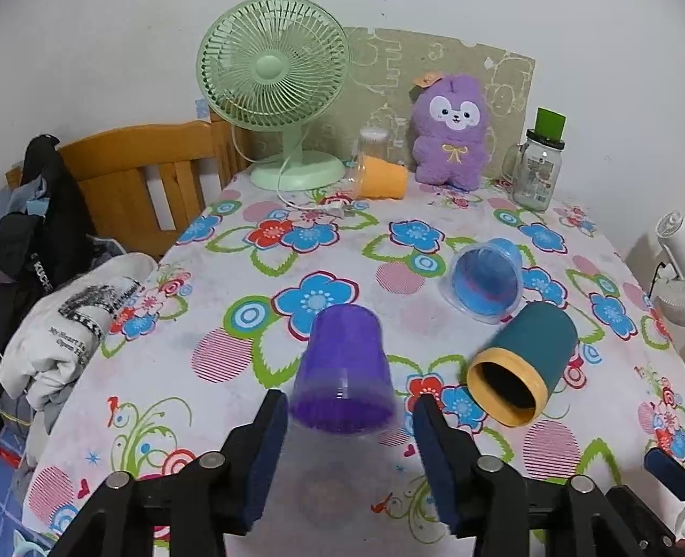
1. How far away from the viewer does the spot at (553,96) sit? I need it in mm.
It's about 489 mm away.
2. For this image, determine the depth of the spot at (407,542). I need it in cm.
It's 15.1 cm away.
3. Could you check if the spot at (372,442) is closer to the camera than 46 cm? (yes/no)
Yes
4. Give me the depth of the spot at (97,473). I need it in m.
0.168 m, roughly.
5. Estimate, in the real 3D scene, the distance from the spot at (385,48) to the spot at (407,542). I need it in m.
That's roughly 0.692 m.
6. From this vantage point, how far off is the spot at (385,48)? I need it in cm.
50.1 cm.
